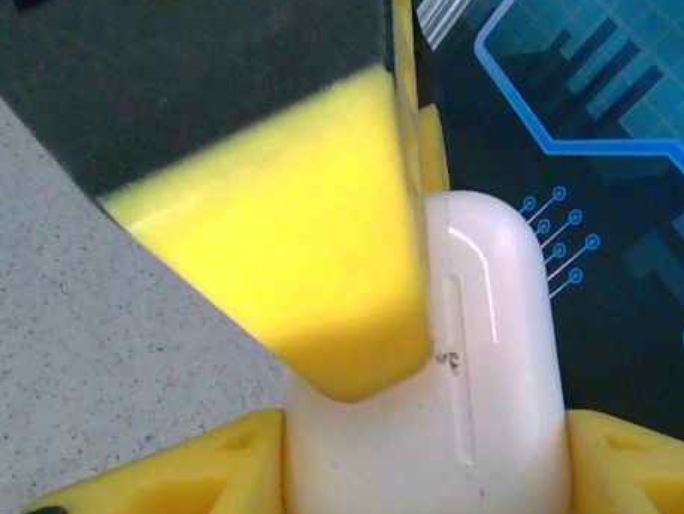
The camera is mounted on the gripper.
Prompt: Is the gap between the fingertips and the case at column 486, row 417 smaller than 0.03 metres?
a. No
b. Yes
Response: b

